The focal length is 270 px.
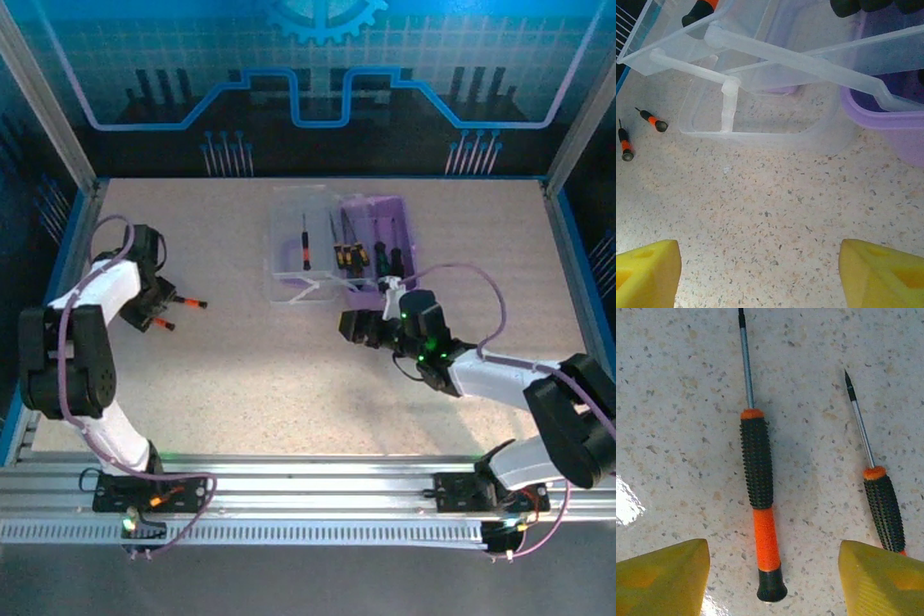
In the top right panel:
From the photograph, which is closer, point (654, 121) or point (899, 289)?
point (899, 289)

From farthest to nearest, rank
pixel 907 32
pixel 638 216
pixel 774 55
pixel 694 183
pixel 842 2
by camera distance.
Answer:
1. pixel 638 216
2. pixel 694 183
3. pixel 842 2
4. pixel 774 55
5. pixel 907 32

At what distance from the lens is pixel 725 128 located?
0.214 metres

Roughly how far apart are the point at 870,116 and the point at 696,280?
20.5 cm

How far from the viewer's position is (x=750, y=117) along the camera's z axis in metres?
0.279

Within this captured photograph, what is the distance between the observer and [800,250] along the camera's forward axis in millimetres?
189

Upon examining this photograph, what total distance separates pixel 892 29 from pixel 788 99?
13.4 cm

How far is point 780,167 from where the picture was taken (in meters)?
0.229

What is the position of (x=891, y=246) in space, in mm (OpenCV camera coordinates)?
(70, 53, 158)

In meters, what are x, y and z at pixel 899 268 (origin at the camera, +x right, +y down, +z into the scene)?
(0.034, 0.030, 0.072)

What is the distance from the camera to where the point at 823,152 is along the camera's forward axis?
0.685ft

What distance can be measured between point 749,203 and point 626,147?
0.287 metres

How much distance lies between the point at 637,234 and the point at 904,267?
0.322 m

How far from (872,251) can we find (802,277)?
0.375ft

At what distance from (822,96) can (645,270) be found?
0.654ft

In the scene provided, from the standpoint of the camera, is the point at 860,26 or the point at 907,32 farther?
the point at 860,26

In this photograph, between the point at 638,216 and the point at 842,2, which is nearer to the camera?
the point at 842,2

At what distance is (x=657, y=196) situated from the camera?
0.324 metres

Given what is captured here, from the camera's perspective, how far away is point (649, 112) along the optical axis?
425mm

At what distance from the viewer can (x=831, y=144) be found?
194mm

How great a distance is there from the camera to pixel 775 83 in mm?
149

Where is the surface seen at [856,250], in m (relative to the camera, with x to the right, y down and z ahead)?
(0.026, 0.029, 0.081)

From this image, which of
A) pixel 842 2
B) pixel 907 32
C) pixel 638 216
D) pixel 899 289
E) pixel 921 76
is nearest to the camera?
pixel 899 289
